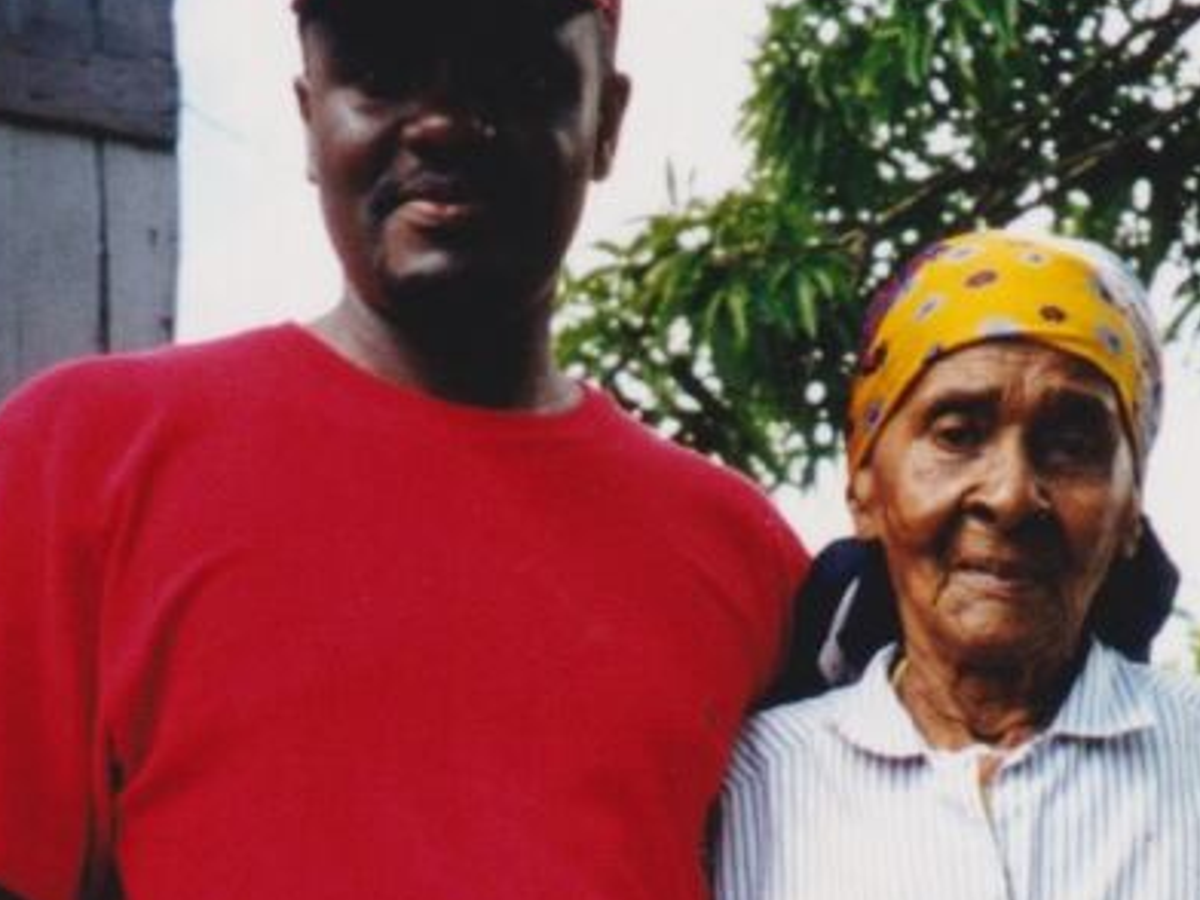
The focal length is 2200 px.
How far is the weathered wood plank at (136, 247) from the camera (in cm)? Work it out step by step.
Edges: (137, 146), (139, 350)
True span ≈ 30.7 cm
Span in pixels = √((139 - 137)² + (350 - 146)²) = 204 px
Depth = focal length · true span / span in pixels = 2200 · 30.7 / 204 = 331.1 cm
